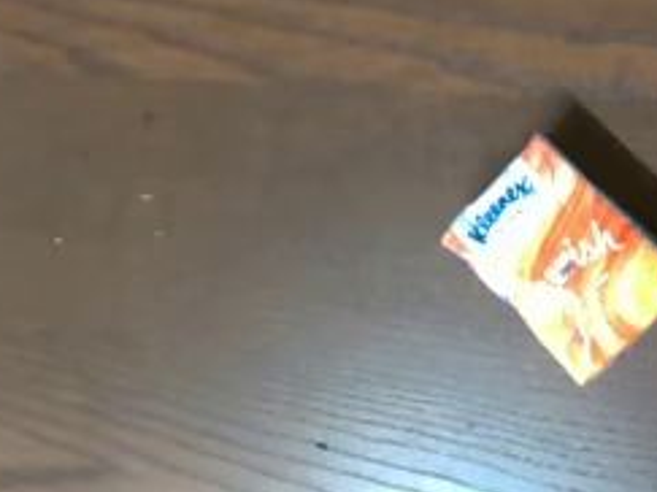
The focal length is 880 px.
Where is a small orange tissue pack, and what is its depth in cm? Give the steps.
Pixel: (550, 241)
Edge pixels: (493, 188), (639, 333)
Span in pixels = √((639 - 493)² + (333 - 188)²) = 206 px
Physical span ≈ 6.8 cm
Distance = focal length × physical span / span in pixels = 880 × 6.8 / 206 = 29.0 cm
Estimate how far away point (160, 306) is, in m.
0.394
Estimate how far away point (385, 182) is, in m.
0.350
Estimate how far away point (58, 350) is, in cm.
41.7
